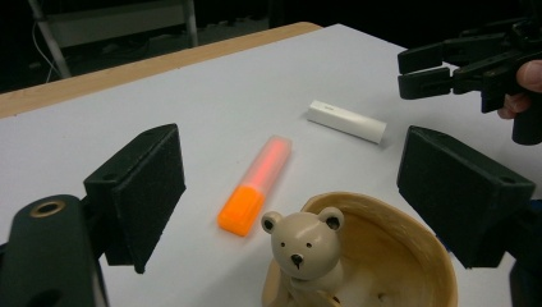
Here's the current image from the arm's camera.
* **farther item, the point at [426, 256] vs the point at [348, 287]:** The point at [348, 287]
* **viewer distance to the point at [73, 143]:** 11.0 inches
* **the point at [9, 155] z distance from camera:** 10.3 inches
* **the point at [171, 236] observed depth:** 8.4 inches
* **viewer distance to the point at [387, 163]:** 11.5 inches
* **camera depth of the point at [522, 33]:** 8.9 inches
